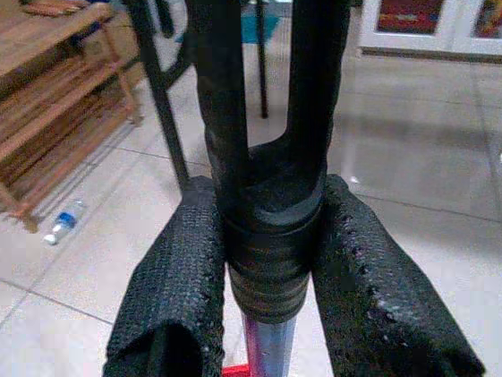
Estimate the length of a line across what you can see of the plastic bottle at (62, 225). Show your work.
Physical span ≈ 14.9 cm
Endpoints: (51, 243), (80, 199)
Span in the image = sqrt((80 - 51)^2 + (243 - 199)^2) = 53 px
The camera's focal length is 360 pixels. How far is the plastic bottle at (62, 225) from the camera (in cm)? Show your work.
Distance = focal length * physical span / span in the image = 360 * 14.9 / 53 = 101.2 cm
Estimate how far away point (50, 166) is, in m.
1.189
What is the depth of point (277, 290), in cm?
9.2
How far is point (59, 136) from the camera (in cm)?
122.9
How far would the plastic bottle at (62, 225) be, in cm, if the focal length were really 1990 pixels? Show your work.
Distance = focal length * physical span / span in the image = 1990 * 14.9 / 53 = 559.5 cm
